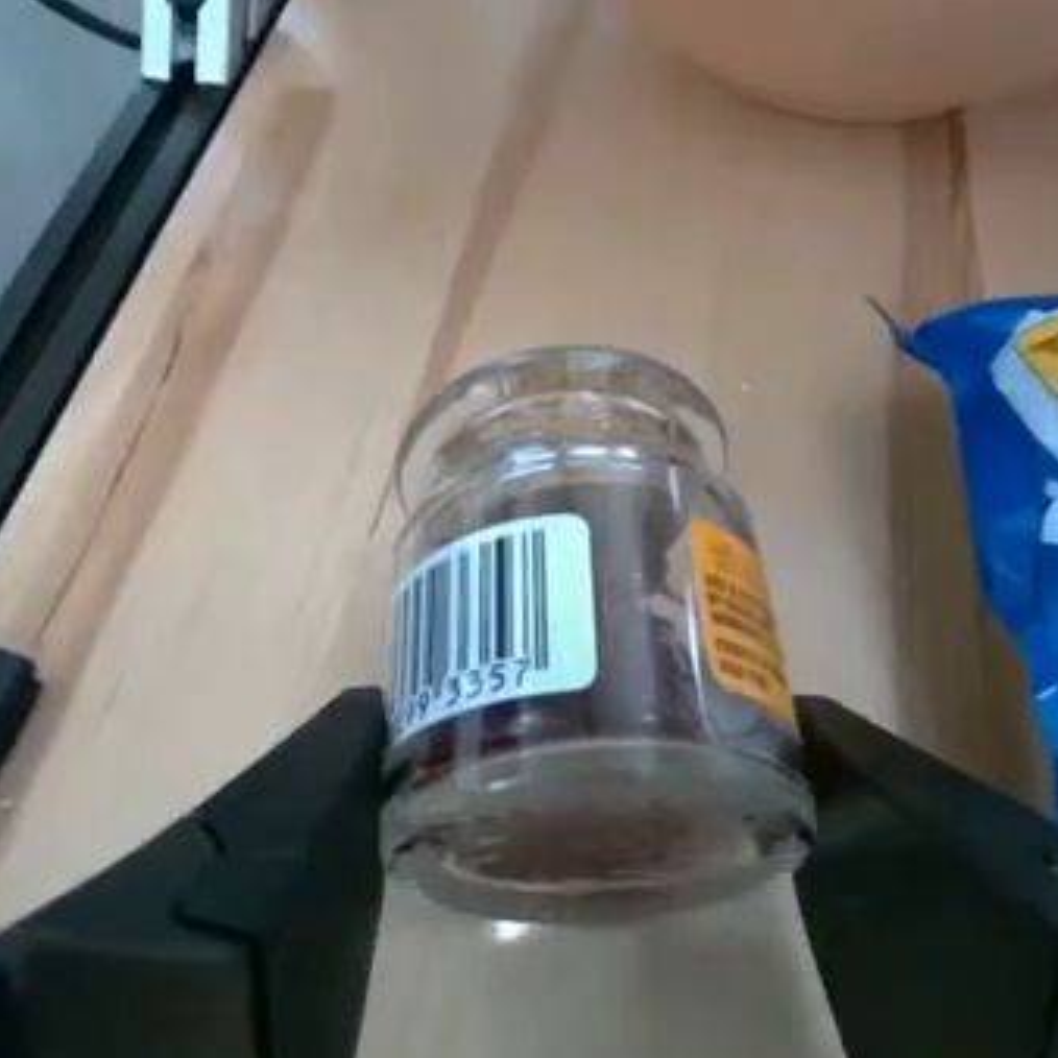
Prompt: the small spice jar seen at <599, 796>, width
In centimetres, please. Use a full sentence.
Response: Side to side, the width of the small spice jar seen at <599, 796> is about 3.4 centimetres.

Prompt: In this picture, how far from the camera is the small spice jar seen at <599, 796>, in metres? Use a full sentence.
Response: The range from the camera to the small spice jar seen at <599, 796> is 0.077 metres.

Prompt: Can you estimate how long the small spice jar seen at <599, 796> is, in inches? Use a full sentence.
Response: The estimate for the length of the small spice jar seen at <599, 796> is 2.2 inches.

